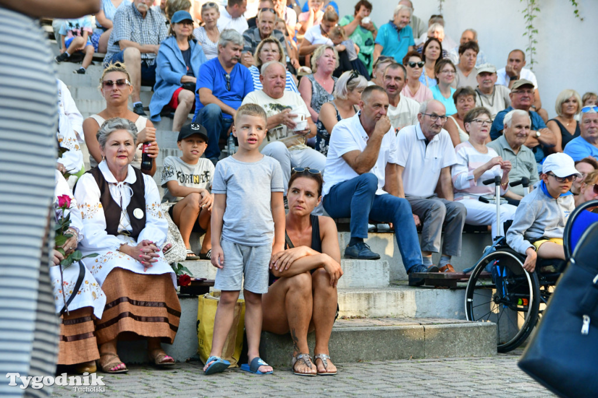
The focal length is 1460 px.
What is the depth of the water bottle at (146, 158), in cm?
1134.4
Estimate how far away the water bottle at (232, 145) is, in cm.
1457.0
